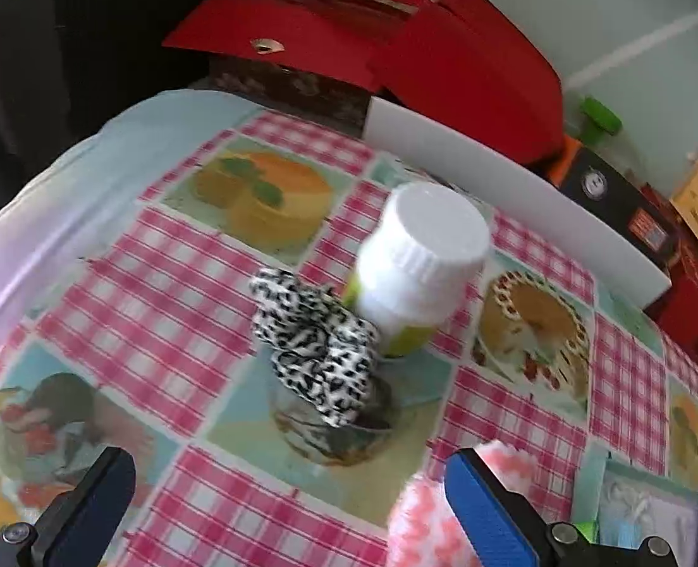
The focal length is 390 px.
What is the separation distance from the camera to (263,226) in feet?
0.884

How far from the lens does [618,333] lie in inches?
11.93

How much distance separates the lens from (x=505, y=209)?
1.288 ft

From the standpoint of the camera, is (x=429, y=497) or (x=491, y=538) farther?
(x=429, y=497)

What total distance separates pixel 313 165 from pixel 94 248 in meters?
0.188

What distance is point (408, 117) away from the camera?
38.0 centimetres

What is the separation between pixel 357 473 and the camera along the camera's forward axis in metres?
0.187

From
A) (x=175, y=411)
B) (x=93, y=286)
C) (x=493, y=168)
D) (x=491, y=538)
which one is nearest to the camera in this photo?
(x=491, y=538)

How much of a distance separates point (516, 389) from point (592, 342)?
0.363 feet

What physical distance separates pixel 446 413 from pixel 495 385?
1.76 inches

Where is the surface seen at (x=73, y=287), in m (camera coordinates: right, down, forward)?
(-0.173, -0.004, 0.201)

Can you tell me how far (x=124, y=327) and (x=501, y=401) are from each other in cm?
24.2

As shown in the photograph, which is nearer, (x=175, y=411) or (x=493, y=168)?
(x=175, y=411)

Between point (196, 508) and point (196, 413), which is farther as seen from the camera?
point (196, 413)

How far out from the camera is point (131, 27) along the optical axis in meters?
0.395

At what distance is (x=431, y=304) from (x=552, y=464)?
6.04 inches

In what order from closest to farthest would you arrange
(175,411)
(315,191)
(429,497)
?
1. (429,497)
2. (175,411)
3. (315,191)

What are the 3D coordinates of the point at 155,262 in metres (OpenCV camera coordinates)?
(-0.124, -0.017, 0.229)

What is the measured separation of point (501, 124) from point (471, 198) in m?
0.092

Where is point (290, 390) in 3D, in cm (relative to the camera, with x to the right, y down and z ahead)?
(-3.2, 5.9, 20.6)

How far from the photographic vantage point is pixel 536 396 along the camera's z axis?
0.243m

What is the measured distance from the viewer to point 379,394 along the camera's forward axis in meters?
0.220

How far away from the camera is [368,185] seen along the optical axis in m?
0.322
